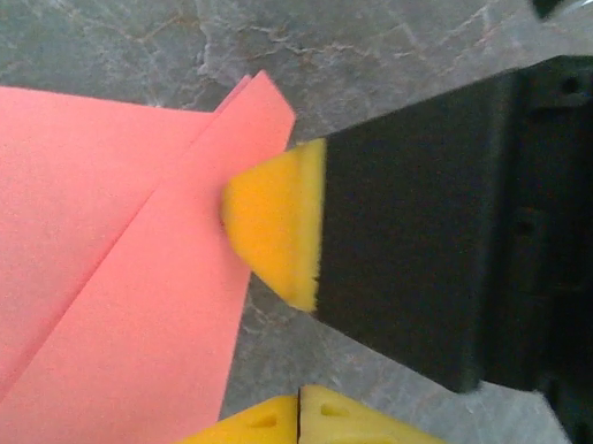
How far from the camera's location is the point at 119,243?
10.2cm

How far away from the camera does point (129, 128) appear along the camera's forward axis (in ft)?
0.35

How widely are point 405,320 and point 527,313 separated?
0.02 m

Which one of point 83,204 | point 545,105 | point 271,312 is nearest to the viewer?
point 545,105

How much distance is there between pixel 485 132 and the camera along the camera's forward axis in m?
0.07

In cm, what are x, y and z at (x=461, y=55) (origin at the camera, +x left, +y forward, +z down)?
(-6.7, 18.5, -6.7)

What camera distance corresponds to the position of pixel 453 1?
0.602 feet

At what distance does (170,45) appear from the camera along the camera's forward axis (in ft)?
0.37

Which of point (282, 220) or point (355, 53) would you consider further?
point (355, 53)

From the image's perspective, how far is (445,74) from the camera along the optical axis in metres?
0.18

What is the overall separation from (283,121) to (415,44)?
0.07 meters

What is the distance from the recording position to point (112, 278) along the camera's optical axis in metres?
0.10

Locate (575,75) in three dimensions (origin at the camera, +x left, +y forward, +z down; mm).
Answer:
(-46, 75, -24)

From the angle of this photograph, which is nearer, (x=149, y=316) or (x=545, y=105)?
(x=545, y=105)

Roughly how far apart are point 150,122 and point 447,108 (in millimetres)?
68

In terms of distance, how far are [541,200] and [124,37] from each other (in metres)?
0.10

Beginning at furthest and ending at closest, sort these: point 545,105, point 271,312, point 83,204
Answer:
1. point 271,312
2. point 83,204
3. point 545,105

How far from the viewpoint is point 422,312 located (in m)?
0.08

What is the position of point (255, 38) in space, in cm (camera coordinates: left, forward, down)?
(1.1, 12.7, -5.0)

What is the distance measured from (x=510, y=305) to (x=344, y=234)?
33 mm

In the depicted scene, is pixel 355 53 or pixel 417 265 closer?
pixel 417 265

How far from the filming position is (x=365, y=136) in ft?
0.27
